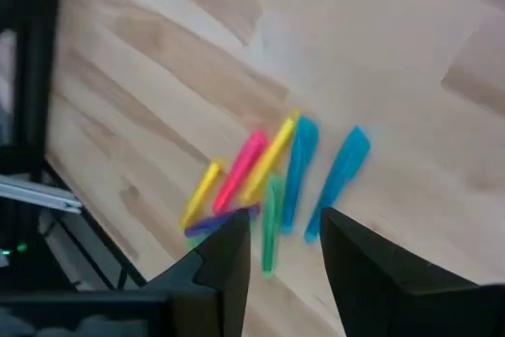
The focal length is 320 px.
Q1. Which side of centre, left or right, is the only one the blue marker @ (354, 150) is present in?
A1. right

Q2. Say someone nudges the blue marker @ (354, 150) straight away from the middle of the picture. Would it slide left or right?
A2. right

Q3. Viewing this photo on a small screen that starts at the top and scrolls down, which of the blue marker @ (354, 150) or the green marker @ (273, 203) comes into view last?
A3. the green marker

